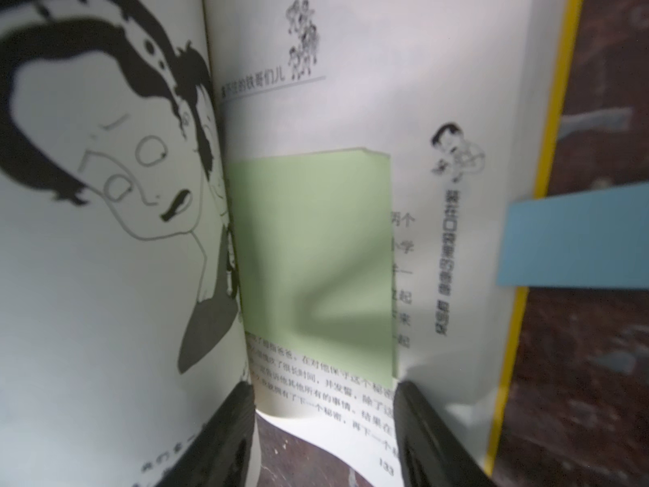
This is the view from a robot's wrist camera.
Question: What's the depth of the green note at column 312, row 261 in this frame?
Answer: Approximately 3.9 inches

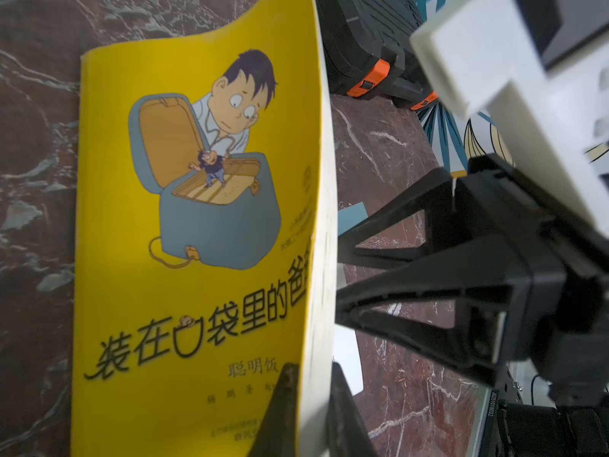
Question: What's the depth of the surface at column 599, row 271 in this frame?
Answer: Approximately 3.0 inches

